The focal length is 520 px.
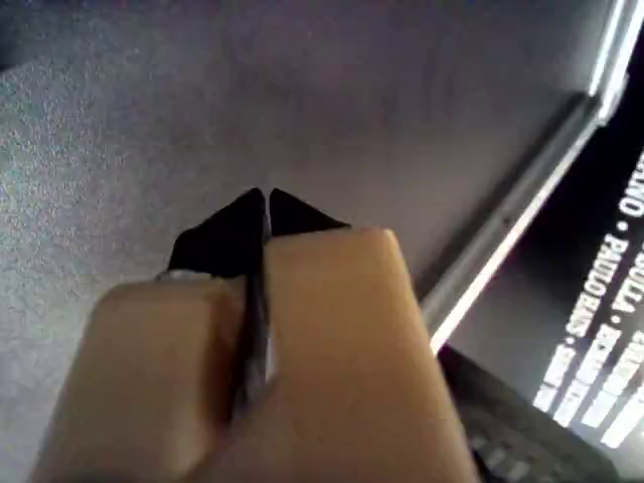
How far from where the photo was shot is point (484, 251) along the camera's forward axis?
442 mm
